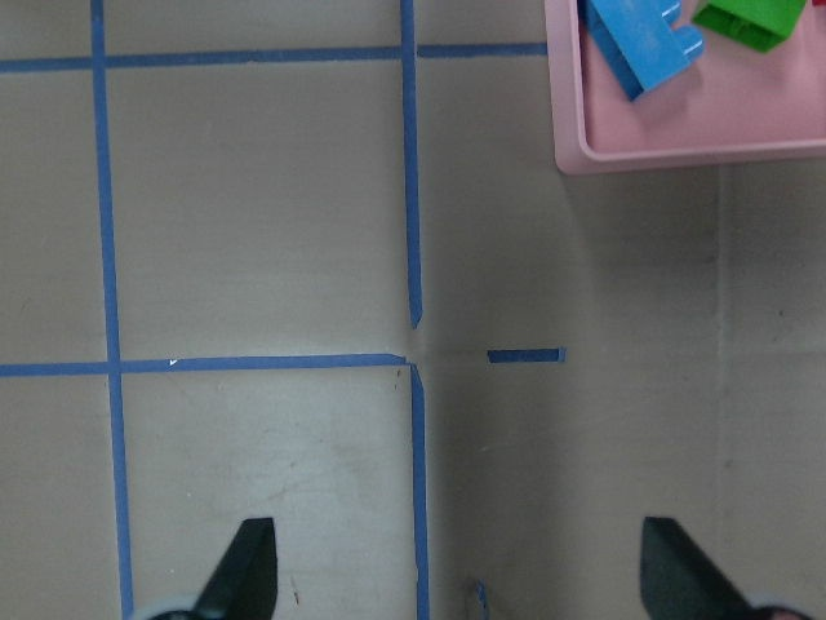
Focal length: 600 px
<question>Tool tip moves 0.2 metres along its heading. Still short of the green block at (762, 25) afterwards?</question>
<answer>yes</answer>
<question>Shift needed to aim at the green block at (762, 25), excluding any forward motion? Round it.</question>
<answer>right: 0.24 metres / up: 0.23 metres</answer>
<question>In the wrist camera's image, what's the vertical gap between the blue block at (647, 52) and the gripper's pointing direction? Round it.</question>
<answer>up: 0.21 metres</answer>
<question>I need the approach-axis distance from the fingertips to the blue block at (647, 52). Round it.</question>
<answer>0.30 metres</answer>
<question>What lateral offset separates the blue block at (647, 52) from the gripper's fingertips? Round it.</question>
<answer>right: 0.15 metres</answer>
